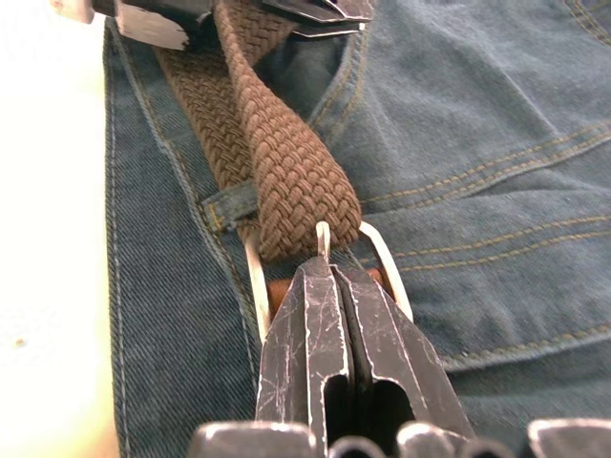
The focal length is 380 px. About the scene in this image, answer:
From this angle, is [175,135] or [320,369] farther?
[175,135]

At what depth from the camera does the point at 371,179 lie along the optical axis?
0.141 m

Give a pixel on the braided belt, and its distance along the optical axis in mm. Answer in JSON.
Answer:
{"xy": [285, 161], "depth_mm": 108}

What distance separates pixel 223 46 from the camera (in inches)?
5.25

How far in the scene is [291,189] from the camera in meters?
0.104

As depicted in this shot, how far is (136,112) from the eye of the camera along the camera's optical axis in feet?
0.513

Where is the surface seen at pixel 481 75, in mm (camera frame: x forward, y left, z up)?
(183, -86, 74)

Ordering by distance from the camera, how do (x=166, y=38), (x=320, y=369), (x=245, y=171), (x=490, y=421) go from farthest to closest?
1. (x=166, y=38)
2. (x=245, y=171)
3. (x=490, y=421)
4. (x=320, y=369)

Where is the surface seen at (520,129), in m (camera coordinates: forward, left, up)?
(0.169, -0.097, 0.044)

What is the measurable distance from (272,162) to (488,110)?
4.76 inches

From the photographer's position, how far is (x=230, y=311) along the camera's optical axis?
4.65 inches

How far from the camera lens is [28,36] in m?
0.172

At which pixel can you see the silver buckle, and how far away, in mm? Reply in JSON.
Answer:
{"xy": [387, 266], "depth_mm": 107}

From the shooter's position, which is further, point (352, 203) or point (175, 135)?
point (175, 135)

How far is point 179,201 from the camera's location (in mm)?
136

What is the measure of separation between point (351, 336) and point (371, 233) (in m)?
0.052

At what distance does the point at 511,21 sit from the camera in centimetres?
21.3

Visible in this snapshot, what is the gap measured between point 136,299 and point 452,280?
0.336ft

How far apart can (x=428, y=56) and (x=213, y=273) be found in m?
0.151
